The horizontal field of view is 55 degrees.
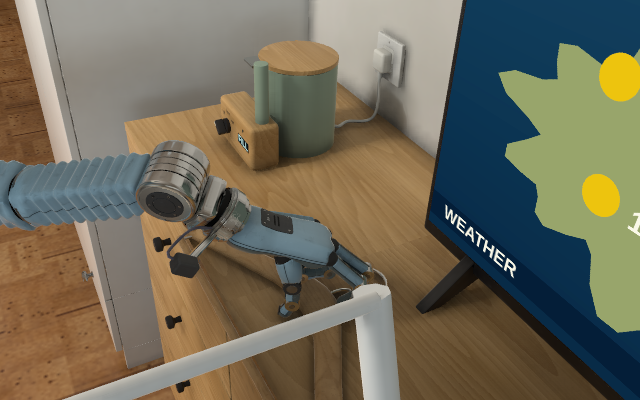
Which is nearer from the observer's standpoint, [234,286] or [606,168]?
[606,168]

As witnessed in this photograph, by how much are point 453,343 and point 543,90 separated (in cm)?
32.9

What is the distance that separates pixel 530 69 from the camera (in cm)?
62.6

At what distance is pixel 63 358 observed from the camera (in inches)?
70.46

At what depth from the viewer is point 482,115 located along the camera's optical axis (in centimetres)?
70.8

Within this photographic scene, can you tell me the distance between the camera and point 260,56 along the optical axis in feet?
3.467

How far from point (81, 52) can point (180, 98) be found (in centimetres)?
23.7

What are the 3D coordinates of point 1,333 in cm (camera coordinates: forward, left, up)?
(185.9, 97.1, -40.7)

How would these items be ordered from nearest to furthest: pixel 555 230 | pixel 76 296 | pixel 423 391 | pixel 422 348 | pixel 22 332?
1. pixel 555 230
2. pixel 423 391
3. pixel 422 348
4. pixel 22 332
5. pixel 76 296

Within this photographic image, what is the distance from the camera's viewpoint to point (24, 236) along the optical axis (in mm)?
2239

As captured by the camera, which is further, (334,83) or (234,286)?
(334,83)

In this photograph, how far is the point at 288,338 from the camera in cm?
19.5

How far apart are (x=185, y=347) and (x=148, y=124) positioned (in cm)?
44.5

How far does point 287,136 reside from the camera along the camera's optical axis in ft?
3.559

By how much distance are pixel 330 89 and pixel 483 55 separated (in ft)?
1.366

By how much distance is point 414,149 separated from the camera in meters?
1.150

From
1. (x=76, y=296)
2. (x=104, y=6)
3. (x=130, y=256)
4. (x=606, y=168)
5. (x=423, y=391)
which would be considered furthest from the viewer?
(x=76, y=296)

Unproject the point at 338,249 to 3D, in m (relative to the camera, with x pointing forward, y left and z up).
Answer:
(0.735, -0.022, -0.060)

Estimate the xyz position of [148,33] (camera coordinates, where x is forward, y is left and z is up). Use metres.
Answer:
(1.278, 0.360, 0.349)

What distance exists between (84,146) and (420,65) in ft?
2.468

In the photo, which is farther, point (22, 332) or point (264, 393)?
point (22, 332)

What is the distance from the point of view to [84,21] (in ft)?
3.955

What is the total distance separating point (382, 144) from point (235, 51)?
455mm
